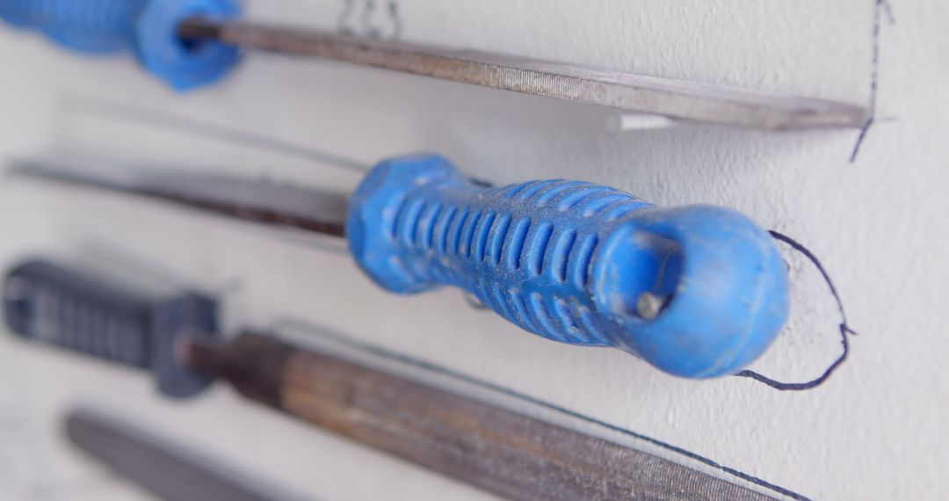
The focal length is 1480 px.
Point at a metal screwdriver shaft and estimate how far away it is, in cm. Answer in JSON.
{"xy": [538, 80], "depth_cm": 30.4}
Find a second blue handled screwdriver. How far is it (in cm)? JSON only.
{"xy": [526, 251], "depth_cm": 30.1}
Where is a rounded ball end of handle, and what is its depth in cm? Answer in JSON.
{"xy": [691, 289], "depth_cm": 27.2}
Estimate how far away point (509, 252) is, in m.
0.306
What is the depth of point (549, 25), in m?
0.357
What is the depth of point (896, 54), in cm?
29.1
